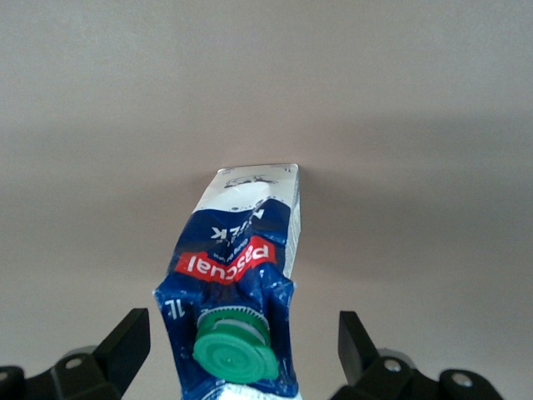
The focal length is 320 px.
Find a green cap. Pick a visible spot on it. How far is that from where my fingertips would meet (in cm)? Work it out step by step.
Where the fingertips would meet: pixel (247, 318), depth ~ 16.4 cm
Green cap: pixel (234, 352), depth ~ 12.3 cm
Forward = object depth - fingertip depth = 12.3 - 16.4 = -4.1 cm
Right of the fingertips ~ -0.2 cm
Down from the fingertips ~ -0.2 cm
Distance = sqrt(forward**2 + right**2 + down**2) = sqrt((-4.1)**2 + (-0.2)**2 + (-0.2)**2) = 4.1 cm
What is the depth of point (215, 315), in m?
0.13
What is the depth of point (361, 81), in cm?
26.4
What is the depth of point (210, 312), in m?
0.13
